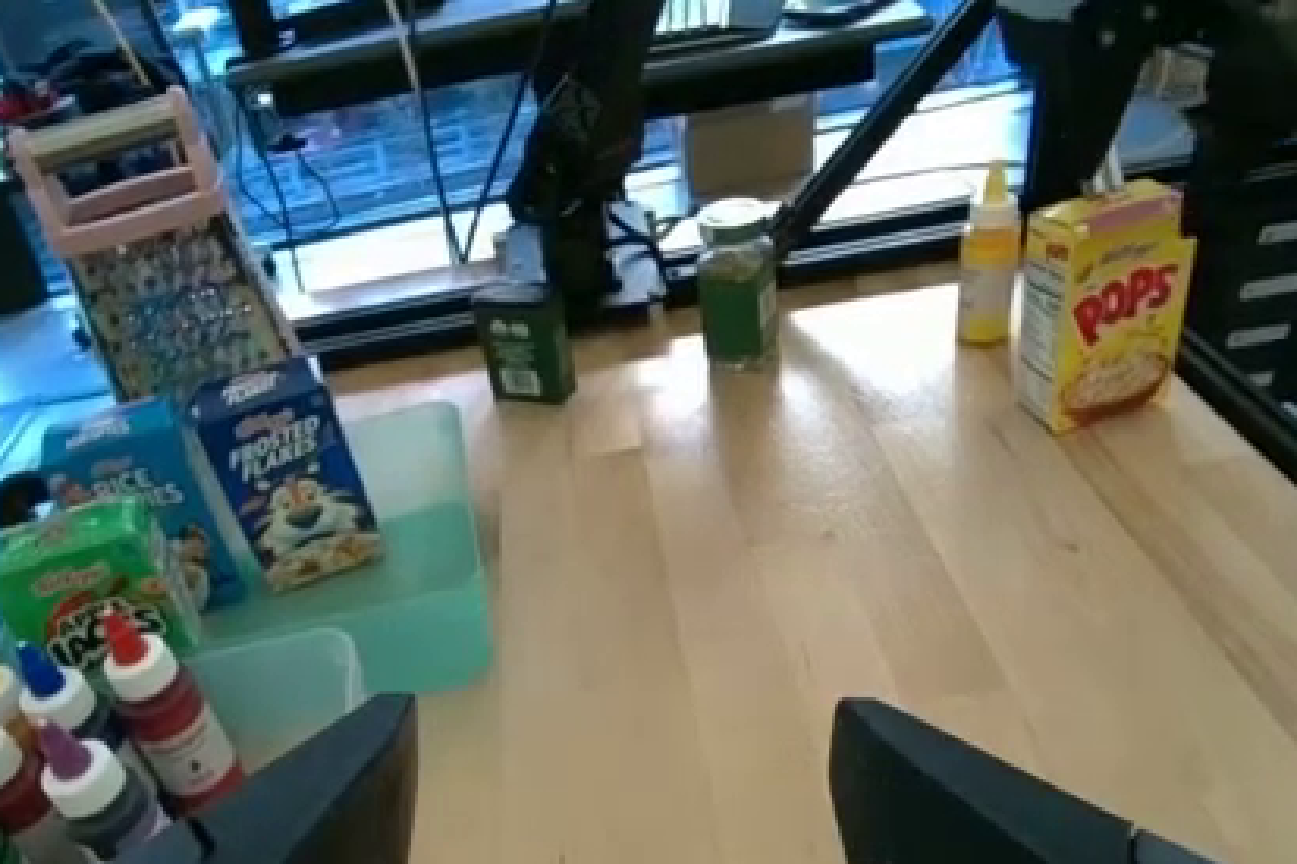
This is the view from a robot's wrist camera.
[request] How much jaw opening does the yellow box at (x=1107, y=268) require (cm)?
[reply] 8.5 centimetres
